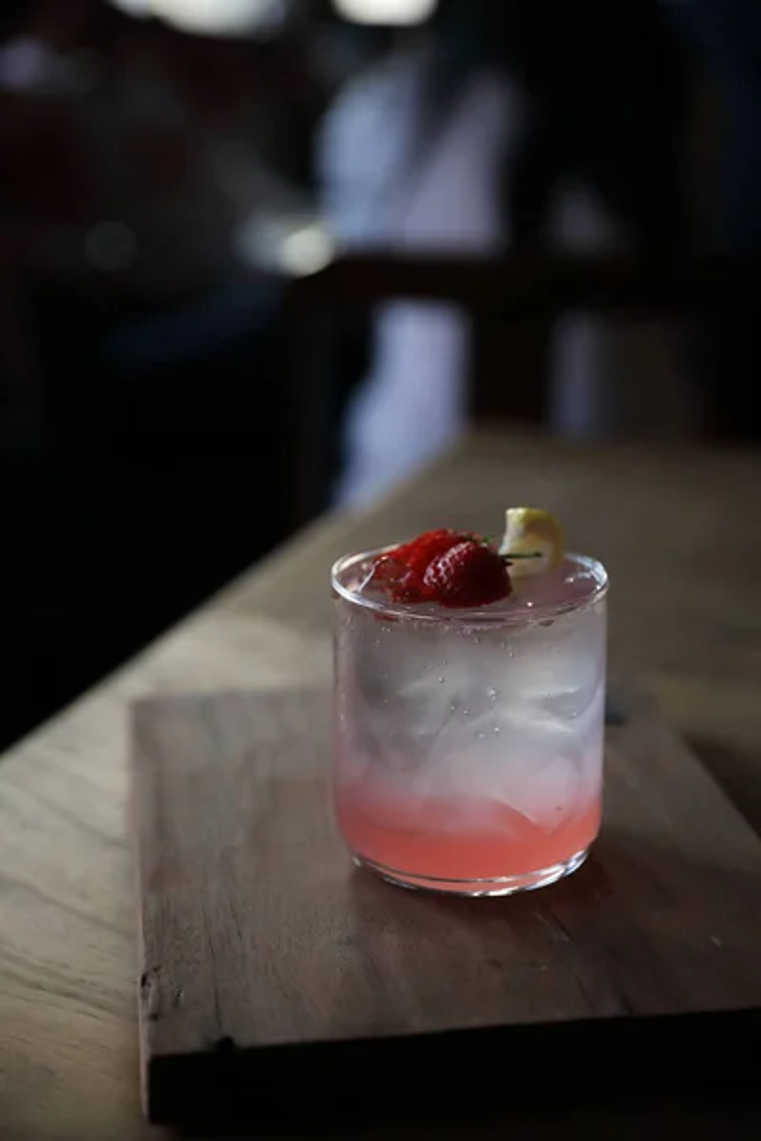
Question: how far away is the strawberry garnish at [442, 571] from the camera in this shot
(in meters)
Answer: 0.665 meters

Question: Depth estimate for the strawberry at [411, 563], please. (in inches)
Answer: 27.0 inches

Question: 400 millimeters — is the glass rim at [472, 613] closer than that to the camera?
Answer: no

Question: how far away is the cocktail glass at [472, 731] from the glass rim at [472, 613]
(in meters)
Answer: 0.037 meters

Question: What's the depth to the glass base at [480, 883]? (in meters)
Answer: 0.666 meters

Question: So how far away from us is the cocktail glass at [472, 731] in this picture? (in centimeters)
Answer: 66.5 centimeters

